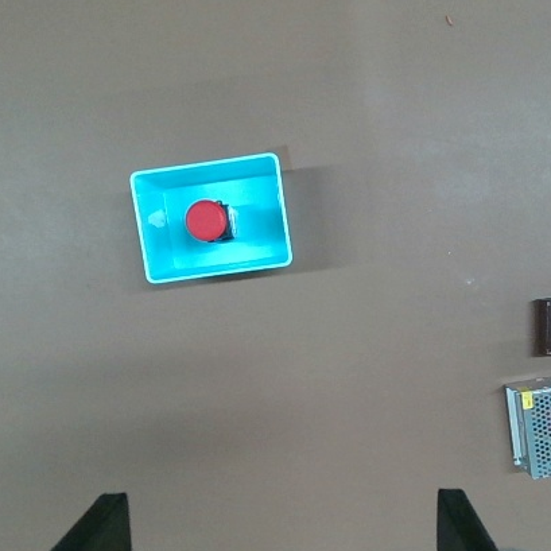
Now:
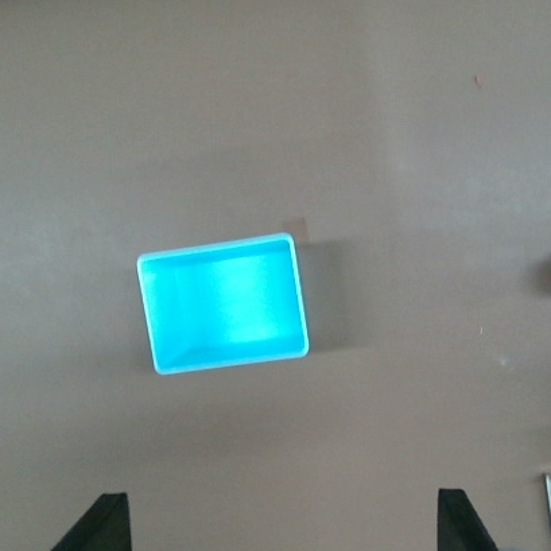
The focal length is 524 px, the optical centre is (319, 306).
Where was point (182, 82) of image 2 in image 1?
[172, 12]
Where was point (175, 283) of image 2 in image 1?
[166, 203]
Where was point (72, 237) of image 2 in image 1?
[63, 160]
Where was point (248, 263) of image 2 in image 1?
[235, 186]
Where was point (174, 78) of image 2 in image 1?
[164, 8]
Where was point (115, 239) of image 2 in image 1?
[106, 162]
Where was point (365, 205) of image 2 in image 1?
[345, 133]
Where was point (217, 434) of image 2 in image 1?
[203, 350]
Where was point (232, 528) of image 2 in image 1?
[217, 440]
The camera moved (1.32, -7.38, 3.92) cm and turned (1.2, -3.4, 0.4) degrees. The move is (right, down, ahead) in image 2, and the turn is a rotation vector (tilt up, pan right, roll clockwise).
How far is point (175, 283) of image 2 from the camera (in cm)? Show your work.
Match in image 1: (166, 203)
Lens distortion: small
Without the rotation = (166, 203) rotated by (-1.2, 3.4, -0.4) degrees = (199, 217)
Shift in y = 217 - 283 = -66 px
Pixels from centre = 217 - 306 = -89 px
Depth = (focal length · move down - pixels from centre · move ahead) / shift = (524 · (-7.38) - (-89) · 3.92) / (-66) = (-3867.12 - (-348.88)) / (-66) = -3518.24 / (-66) = 53.3 cm
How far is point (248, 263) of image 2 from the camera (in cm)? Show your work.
Match in image 1: (235, 186)
Lens distortion: small
Without the rotation = (235, 186) rotated by (-1.2, 3.4, -0.4) degrees = (266, 199)
Shift in y = 199 - 263 = -64 px
Pixels from centre = 199 - 306 = -107 px
Depth = (focal length · move down - pixels from centre · move ahead) / shift = (524 · (-7.38) - (-107) · 3.92) / (-64) = (-3867.12 - (-419.44)) / (-64) = -3447.68 / (-64) = 53.9 cm
